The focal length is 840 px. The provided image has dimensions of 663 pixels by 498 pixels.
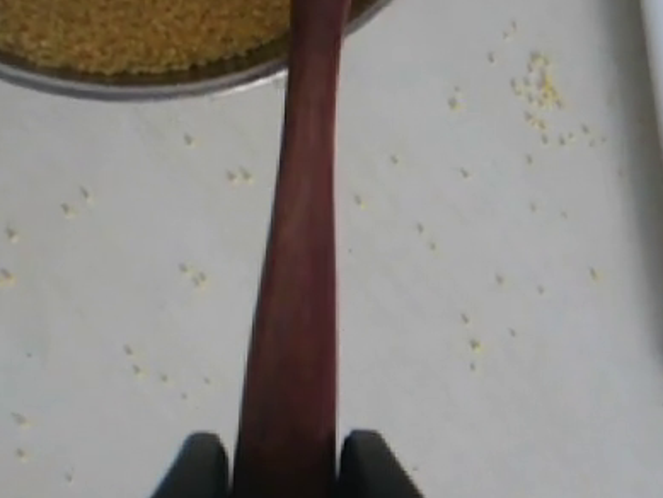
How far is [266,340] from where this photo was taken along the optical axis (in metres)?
0.11

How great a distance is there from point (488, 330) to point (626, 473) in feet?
0.23

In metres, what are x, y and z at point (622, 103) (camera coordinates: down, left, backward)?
(-0.042, -0.084, -0.250)

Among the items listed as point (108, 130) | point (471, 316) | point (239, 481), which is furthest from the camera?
point (471, 316)

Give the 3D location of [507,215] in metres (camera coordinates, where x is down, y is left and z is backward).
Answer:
(-0.009, -0.050, -0.244)

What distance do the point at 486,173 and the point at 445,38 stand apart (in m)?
0.04

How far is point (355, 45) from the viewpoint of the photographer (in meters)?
0.22

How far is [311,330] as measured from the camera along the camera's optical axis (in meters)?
0.11

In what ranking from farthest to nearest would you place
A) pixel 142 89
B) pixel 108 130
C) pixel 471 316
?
pixel 471 316
pixel 108 130
pixel 142 89

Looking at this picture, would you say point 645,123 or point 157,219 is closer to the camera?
point 157,219

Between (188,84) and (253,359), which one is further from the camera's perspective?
(188,84)

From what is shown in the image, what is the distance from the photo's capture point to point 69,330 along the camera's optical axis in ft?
0.69

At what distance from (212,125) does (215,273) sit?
38 mm

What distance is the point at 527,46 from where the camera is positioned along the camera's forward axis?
23.8 centimetres

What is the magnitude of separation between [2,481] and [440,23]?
0.544 feet

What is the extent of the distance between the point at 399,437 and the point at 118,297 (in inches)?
3.59

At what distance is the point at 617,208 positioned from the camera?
25.5 cm

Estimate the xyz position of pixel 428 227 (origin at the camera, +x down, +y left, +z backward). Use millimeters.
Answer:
(-6, -27, -237)

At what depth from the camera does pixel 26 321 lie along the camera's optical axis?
0.21 m

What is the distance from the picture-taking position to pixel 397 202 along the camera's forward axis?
233 millimetres

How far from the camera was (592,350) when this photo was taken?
26.0 cm

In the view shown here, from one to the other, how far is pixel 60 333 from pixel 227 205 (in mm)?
54

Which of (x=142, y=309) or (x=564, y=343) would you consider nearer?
(x=142, y=309)
